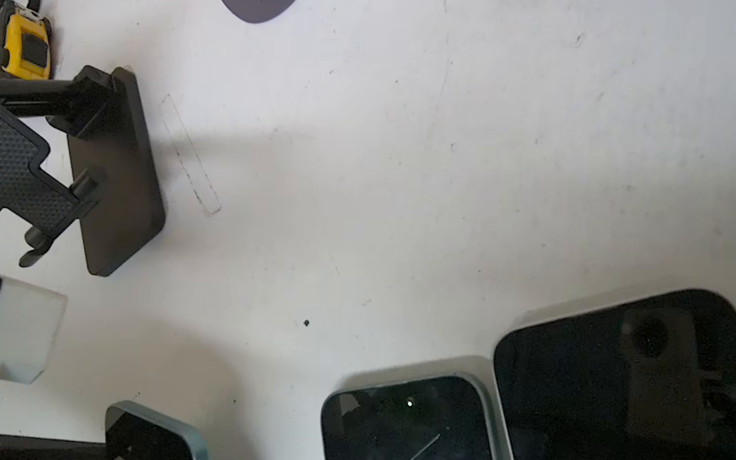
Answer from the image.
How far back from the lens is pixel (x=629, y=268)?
15.2 cm
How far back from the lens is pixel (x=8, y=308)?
14.5 cm
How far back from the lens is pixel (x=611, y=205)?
15.9 cm
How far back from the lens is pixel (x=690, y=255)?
14.5 cm
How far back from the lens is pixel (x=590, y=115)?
16.9 cm
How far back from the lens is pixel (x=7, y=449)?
18.9 cm
